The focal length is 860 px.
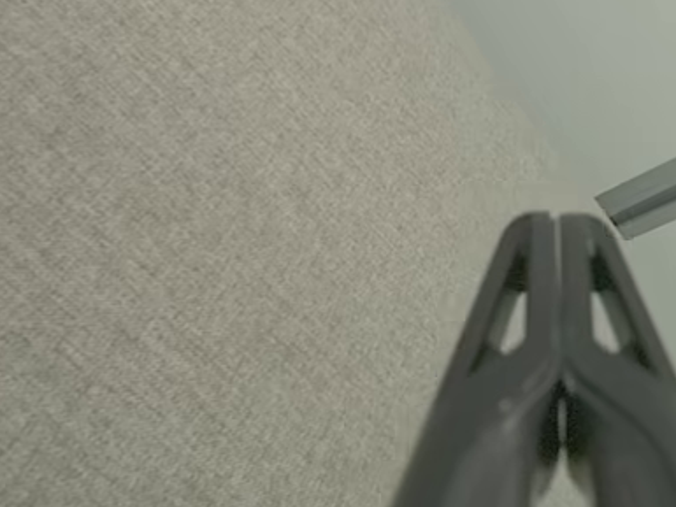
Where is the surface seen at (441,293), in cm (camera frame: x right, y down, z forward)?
(3.5, 1.4, 29.7)

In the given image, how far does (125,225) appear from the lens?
21.7 cm

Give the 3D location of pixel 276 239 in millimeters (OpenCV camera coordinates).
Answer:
(-16, -4, 251)

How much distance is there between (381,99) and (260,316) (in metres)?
0.120

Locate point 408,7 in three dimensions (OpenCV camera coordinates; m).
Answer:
(0.031, -0.111, 0.389)

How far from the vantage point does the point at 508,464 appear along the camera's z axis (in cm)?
7.2

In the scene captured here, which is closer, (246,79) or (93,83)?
(93,83)

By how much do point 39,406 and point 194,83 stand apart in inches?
4.00

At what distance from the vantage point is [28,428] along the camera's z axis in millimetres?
185

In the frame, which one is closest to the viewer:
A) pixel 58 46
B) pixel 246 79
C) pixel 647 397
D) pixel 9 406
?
pixel 647 397

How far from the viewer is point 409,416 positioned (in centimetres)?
25.9

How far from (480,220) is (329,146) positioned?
0.082 metres

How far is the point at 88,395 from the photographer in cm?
19.6

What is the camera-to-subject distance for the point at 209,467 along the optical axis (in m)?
0.208

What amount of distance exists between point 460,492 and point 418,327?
0.690ft

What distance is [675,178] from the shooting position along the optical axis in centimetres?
76.6

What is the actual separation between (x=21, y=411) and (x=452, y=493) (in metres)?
0.135

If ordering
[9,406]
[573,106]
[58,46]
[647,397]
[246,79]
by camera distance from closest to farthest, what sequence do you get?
[647,397] → [9,406] → [58,46] → [246,79] → [573,106]

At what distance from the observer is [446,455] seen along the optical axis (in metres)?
0.073

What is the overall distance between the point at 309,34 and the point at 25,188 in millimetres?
133

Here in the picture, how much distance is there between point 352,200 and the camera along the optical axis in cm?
28.1

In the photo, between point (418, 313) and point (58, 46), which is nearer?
point (58, 46)

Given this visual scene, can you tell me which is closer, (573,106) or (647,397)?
(647,397)
